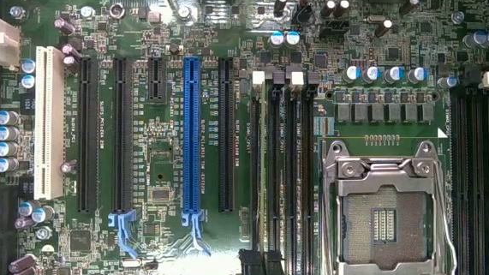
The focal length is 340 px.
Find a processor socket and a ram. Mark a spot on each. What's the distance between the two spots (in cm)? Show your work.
Processor socket: pixel (387, 222), depth ≈ 20.6 cm
Ram: pixel (264, 166), depth ≈ 20.5 cm
Gap across the image ≈ 8.3 cm
Depth gap = 20.6 − 20.5 = 0.1 cm
Distance = √(gap across the image² + depth gap²) = √(8.3² + 0.1²) = 8.3 cm
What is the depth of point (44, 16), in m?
0.204
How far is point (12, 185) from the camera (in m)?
0.195
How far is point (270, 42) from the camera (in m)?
0.205
